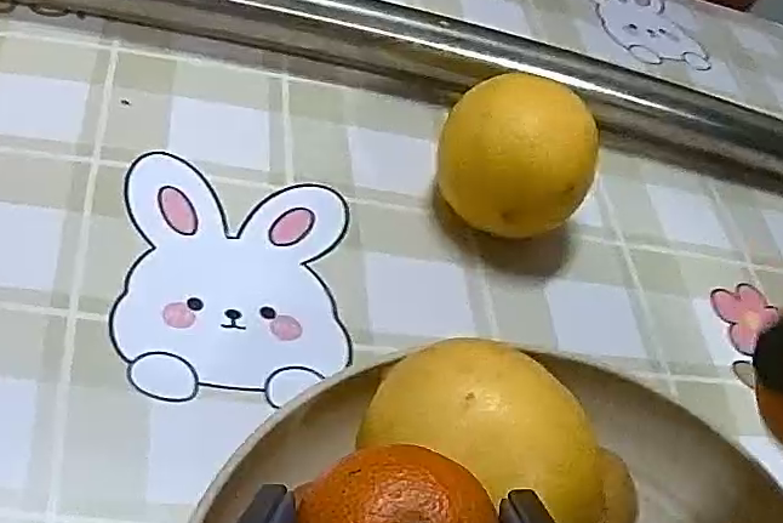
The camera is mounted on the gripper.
Would shoving the loose lemon rightward bring it closer to the middle of the picture?
[A] yes
[B] no
B
Compared with the left side of the image, does the right side show more or less of the loose lemon?
[A] less
[B] more
B
